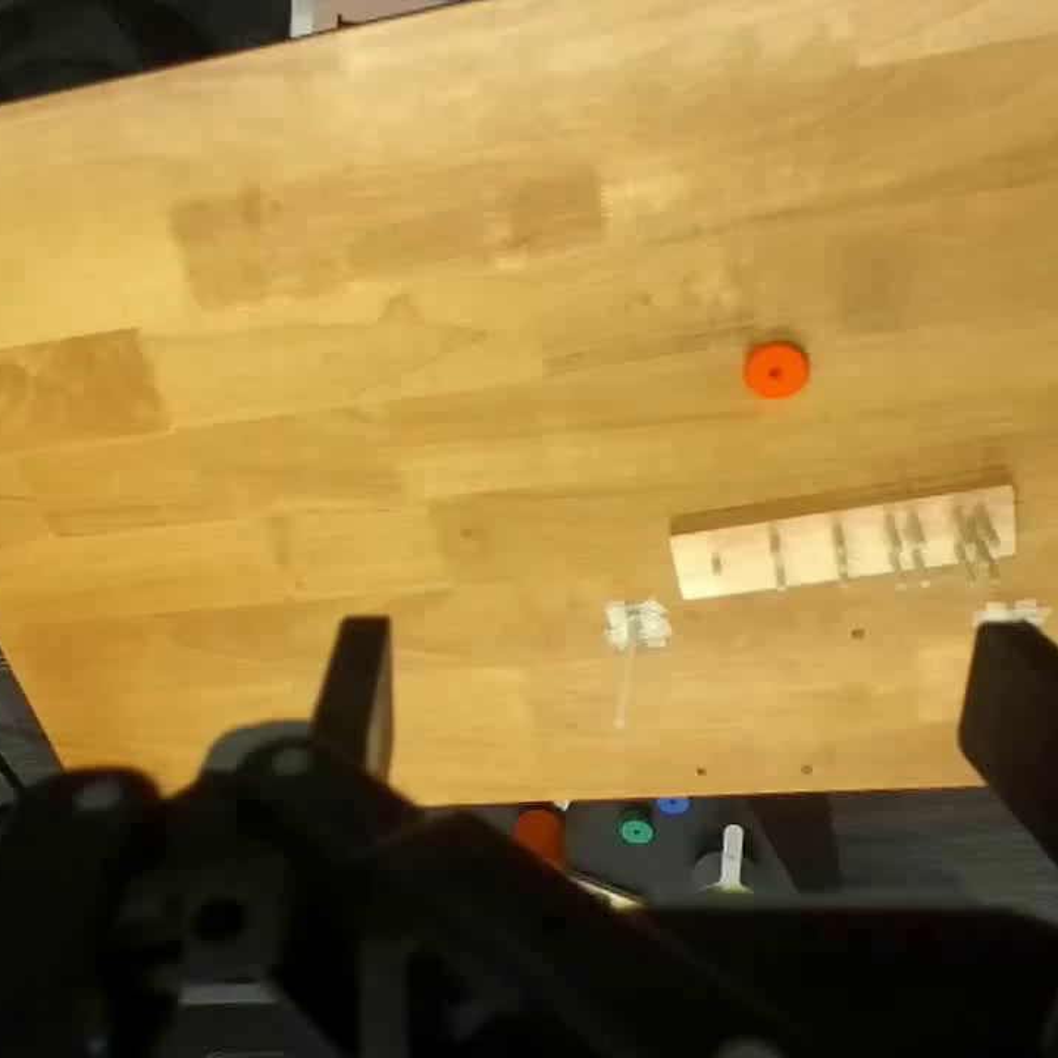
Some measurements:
true length of the pale wooden strip = 21.9 cm
the pale wooden strip distance from viewpoint = 72.9 cm
